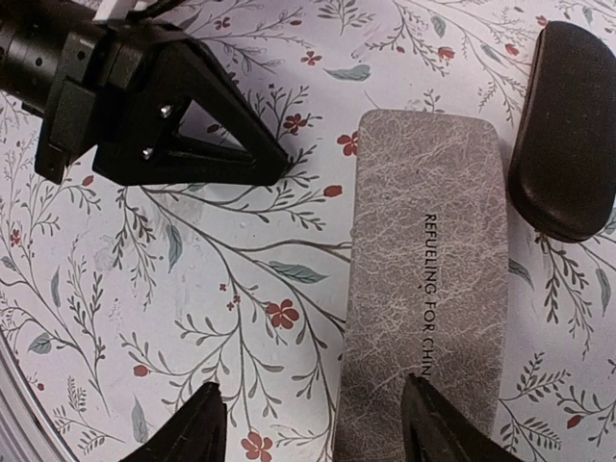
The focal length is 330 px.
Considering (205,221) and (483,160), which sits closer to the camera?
(483,160)

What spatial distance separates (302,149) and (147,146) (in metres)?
0.082

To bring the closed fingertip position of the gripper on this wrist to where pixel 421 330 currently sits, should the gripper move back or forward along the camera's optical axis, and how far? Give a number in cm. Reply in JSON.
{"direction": "forward", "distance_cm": 2.1}

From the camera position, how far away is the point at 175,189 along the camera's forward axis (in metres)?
0.179

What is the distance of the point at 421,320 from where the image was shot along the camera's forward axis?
115 mm

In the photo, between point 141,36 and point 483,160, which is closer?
point 141,36

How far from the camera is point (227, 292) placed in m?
0.162

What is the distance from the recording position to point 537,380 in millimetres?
130

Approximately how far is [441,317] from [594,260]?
0.385 ft

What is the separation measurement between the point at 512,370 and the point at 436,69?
177mm

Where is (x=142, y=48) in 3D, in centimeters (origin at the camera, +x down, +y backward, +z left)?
(-6.3, -9.3, 5.8)

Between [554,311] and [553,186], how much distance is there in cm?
6.7

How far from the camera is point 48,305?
0.175 metres

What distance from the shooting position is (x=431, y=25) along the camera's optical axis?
0.185m

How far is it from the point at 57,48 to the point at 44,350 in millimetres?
195

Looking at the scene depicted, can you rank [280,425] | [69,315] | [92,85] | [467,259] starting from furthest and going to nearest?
[69,315] > [280,425] > [467,259] > [92,85]

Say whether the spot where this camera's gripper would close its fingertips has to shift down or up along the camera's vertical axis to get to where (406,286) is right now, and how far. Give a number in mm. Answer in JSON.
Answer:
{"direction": "up", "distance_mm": 31}

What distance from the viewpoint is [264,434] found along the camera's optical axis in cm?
14.3

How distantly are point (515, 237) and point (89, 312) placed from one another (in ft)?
0.823

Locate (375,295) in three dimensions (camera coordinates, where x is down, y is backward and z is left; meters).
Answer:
(0.025, -0.119, -0.025)

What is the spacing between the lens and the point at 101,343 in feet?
0.540

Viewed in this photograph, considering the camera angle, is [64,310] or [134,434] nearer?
[134,434]

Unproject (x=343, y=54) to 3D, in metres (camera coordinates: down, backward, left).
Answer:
(-0.110, -0.186, -0.021)

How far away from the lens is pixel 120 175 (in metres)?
0.131

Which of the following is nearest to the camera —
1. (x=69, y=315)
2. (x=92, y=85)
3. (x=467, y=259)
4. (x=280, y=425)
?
(x=92, y=85)

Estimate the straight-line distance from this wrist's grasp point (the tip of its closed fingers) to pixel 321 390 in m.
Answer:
0.058

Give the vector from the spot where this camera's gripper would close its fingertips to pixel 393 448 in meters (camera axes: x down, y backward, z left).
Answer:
(0.032, -0.011, -0.031)
